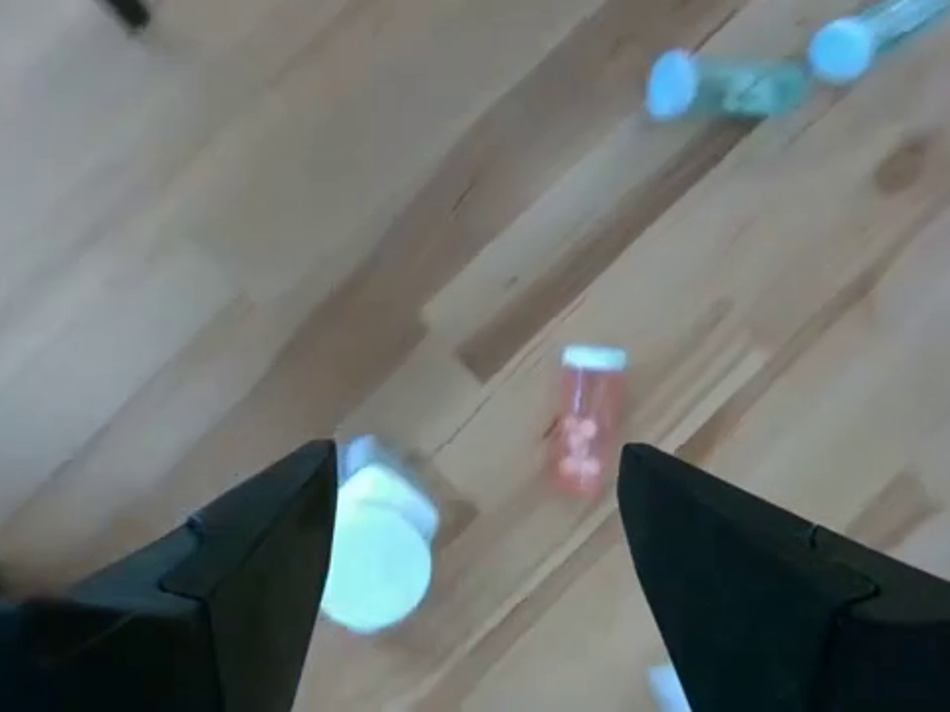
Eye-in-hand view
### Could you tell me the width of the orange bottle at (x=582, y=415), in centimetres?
Around 2.7 centimetres, I'd say.

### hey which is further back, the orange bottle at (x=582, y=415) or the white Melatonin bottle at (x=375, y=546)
That's the orange bottle.

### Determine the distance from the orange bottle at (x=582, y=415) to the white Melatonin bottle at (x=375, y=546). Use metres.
Roughly 0.129 metres in a straight line.

